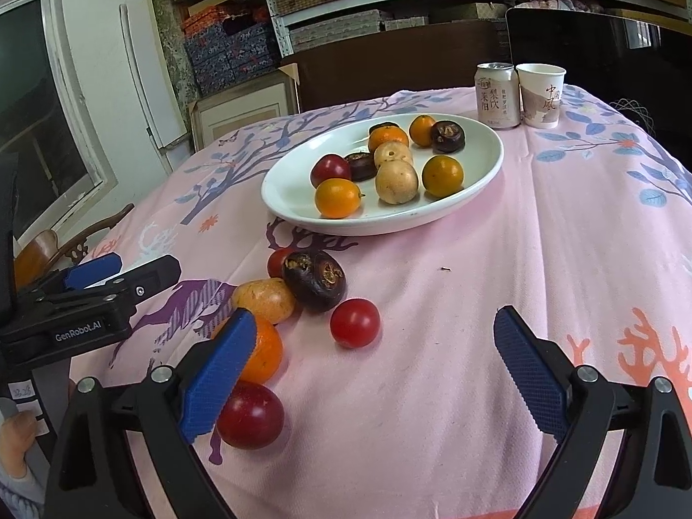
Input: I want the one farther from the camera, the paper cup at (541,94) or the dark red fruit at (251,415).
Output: paper cup
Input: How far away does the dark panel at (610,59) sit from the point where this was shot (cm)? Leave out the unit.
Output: 76.6
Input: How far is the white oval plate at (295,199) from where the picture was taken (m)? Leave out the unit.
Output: 0.319
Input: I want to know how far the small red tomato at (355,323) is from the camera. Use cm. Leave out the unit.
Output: 16.9
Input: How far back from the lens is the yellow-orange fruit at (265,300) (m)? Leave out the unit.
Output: 0.182
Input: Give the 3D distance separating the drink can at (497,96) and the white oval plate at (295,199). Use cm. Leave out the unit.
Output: 29.8
